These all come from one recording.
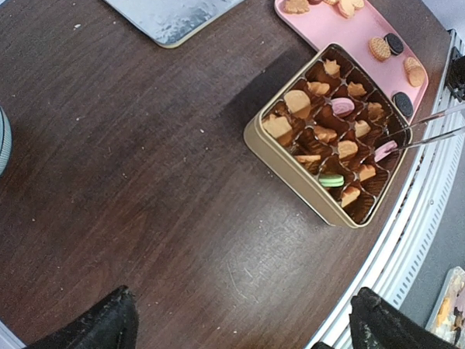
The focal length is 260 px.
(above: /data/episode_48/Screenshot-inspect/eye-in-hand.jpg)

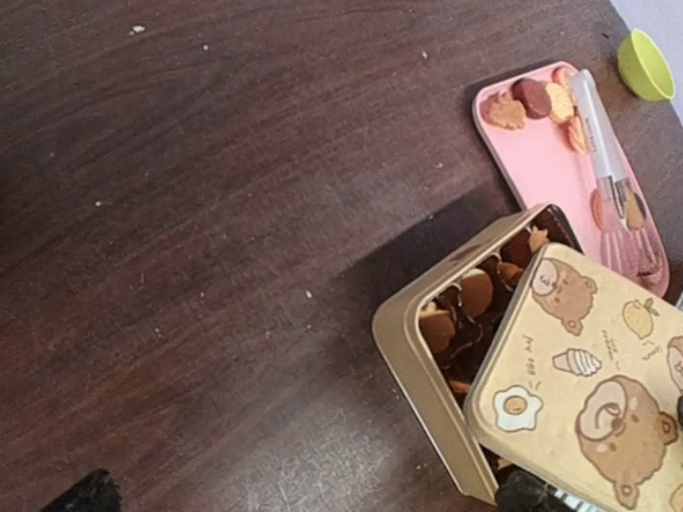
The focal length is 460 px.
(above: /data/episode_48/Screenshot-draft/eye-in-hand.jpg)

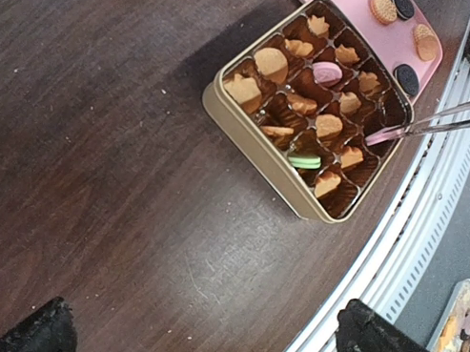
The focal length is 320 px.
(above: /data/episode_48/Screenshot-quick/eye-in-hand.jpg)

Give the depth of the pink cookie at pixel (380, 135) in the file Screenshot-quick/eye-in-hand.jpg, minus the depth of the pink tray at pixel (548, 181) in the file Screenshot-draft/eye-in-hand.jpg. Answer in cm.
-10.2 centimeters.
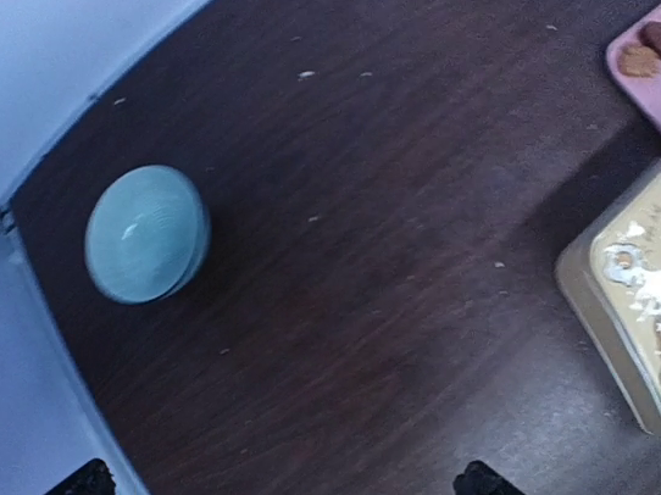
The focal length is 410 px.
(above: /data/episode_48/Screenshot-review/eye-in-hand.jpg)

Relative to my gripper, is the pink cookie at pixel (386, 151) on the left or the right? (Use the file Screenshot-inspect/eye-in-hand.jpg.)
Right.
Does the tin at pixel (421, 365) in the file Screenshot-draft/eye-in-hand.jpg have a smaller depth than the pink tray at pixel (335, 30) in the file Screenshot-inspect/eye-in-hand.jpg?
Yes.
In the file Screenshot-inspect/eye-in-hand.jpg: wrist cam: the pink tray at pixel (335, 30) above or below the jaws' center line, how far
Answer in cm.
Up by 14.5 centimeters.
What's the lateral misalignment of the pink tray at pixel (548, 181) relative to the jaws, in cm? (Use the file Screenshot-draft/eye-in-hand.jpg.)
Right by 23.7 centimeters.
